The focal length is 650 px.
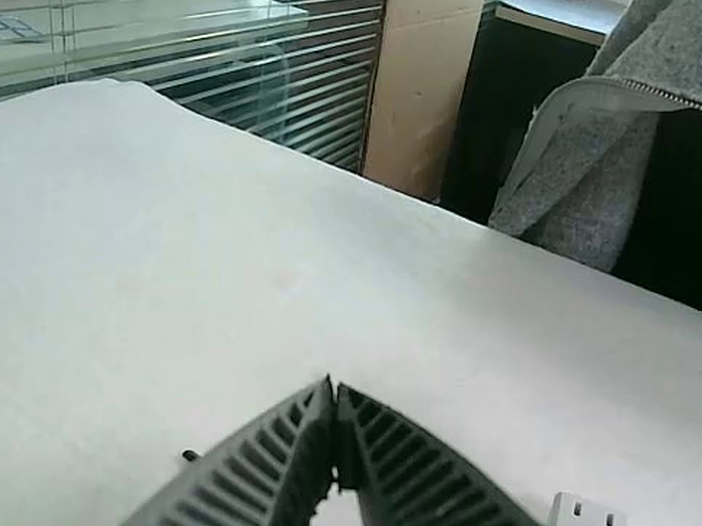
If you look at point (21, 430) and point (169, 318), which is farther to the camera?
point (169, 318)

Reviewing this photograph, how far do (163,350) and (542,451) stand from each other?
0.18m

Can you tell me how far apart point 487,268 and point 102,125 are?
316 millimetres

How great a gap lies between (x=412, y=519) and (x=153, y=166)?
42.5 cm

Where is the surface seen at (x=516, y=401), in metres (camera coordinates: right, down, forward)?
(0.083, 0.070, 0.327)

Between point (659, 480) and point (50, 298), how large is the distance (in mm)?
304

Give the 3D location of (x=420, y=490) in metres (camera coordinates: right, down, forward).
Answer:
(0.010, 0.034, 0.097)

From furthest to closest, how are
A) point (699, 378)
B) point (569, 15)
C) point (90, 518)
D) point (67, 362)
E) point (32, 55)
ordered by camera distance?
point (569, 15)
point (32, 55)
point (699, 378)
point (67, 362)
point (90, 518)

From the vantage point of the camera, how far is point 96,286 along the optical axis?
346 mm

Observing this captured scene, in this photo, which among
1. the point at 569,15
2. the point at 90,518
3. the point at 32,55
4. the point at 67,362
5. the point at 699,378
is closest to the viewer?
the point at 90,518

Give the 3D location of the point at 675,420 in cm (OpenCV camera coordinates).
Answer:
(16.7, 8.1, 33.4)

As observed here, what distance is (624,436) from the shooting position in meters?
0.32

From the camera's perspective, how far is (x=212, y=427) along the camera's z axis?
0.914 ft

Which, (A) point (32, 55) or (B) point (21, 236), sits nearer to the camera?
(B) point (21, 236)

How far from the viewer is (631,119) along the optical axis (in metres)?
0.40

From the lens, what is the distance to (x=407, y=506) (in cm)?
9.5

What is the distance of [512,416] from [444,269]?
127mm

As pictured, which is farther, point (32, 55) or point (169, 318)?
point (32, 55)

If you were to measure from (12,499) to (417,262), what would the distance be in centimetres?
26.2

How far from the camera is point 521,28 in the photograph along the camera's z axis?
1.52 m

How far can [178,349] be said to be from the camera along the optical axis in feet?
1.04

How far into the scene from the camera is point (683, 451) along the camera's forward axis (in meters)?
0.32

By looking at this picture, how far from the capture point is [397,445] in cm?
10.7
